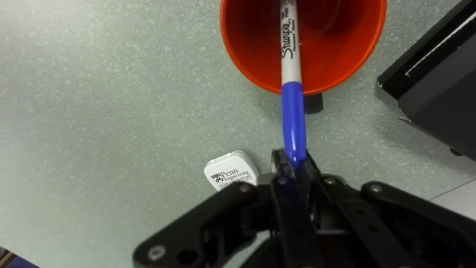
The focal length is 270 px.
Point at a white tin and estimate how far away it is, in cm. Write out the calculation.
Pixel: (232, 171)
Endpoints: (204, 174), (255, 166)
Size in the image = √((255 − 204)² + (174 − 166)²) = 52 px
True size ≈ 6.5 cm
Distance = focal length × true size ÷ size in the image = 270 × 6.5 ÷ 52 = 33.8 cm
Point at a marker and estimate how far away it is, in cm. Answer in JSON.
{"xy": [292, 108], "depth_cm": 16.2}
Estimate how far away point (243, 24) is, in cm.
18.3
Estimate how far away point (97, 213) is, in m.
0.460
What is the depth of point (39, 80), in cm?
32.7
